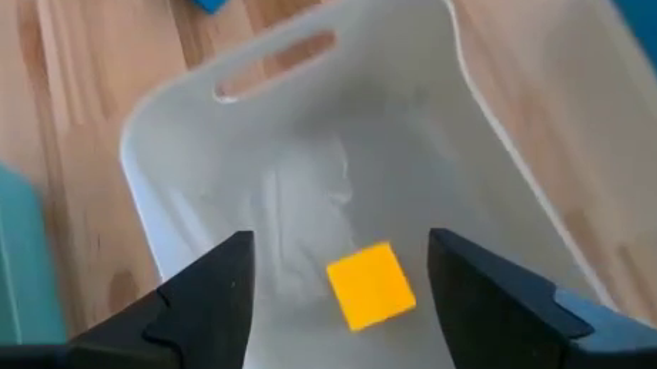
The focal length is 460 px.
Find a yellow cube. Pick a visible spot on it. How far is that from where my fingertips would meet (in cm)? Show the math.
Where the fingertips would meet: pixel (345, 248), depth ≈ 10.9 cm
Yellow cube: pixel (372, 285), depth ≈ 20.3 cm
Ahead = object depth - fingertip depth = 20.3 - 10.9 = 9.4 cm
Right of the fingertips ≈ 2.1 cm
Down from the fingertips ≈ 3.2 cm
Straight-line distance = √(ahead² + right² + down²) = √(9.4² + 2.1² + 3.2²) = 10.1 cm
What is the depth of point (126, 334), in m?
0.06
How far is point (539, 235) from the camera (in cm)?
19.7
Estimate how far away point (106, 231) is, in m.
0.26
